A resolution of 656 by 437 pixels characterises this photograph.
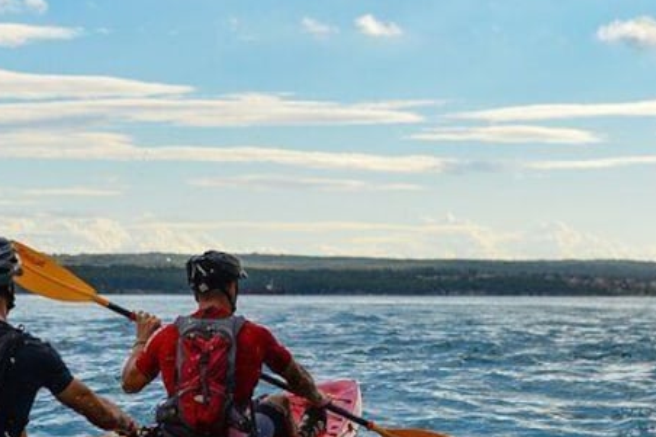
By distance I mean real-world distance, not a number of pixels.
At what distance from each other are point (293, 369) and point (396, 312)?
200 ft

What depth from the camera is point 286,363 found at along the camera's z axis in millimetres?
11050

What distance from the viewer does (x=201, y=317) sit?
1065cm

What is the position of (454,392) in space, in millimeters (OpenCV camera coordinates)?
(2133, 2937, 23252)

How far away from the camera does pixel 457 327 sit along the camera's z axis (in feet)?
169

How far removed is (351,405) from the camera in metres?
15.5

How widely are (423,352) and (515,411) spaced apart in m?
14.0

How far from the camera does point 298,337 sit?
1641 inches

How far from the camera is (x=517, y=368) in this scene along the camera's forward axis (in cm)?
2949

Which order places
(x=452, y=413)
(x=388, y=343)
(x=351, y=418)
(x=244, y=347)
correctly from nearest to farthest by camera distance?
1. (x=244, y=347)
2. (x=351, y=418)
3. (x=452, y=413)
4. (x=388, y=343)

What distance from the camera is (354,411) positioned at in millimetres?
15260

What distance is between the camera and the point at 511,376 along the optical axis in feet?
88.7

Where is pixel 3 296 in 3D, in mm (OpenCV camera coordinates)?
(-1970, 479, 8161)

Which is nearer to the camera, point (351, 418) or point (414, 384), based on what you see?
point (351, 418)

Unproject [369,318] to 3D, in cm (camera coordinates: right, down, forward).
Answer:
(178, 434, 5935)

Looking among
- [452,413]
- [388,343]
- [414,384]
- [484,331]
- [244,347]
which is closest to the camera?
[244,347]

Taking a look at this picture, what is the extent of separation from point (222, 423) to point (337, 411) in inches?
101

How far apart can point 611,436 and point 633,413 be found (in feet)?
9.50

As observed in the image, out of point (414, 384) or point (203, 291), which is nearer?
point (203, 291)

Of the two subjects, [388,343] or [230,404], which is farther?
[388,343]

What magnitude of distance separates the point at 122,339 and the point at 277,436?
28216 mm

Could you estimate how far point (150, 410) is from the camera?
18996mm

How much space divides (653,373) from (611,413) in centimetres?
830
